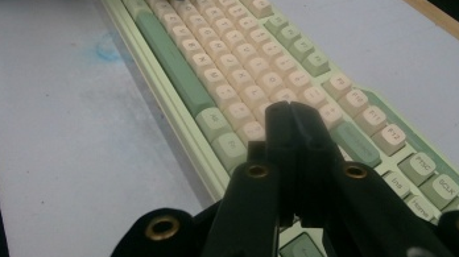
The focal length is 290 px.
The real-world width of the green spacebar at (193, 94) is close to 1.7 centimetres.
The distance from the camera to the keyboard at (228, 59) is 22.8 centimetres.
